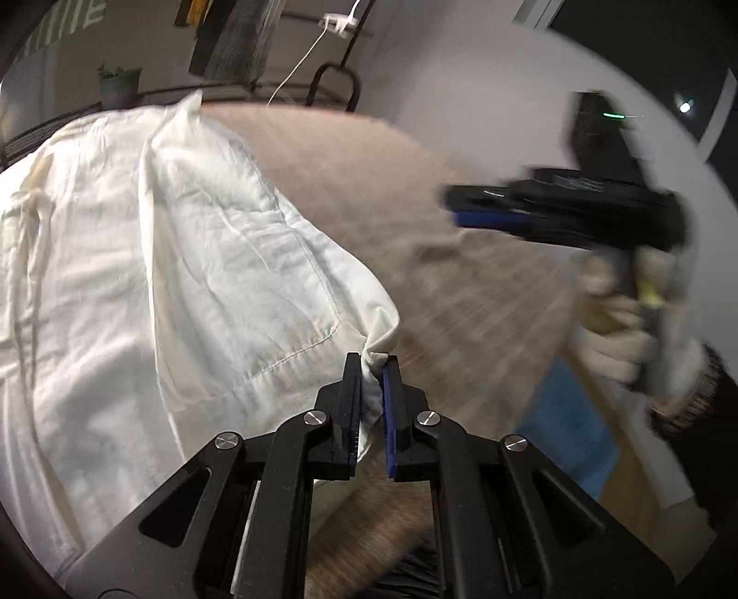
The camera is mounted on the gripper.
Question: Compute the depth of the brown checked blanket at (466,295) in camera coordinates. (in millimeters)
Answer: 275 millimeters

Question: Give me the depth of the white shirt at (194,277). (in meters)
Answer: 0.17 meters

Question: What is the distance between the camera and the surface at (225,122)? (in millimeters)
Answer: 355 millimeters

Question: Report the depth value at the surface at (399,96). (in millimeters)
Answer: 1159 millimeters

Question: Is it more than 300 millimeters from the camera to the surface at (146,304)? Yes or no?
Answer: no

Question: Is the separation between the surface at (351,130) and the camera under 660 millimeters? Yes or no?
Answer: yes

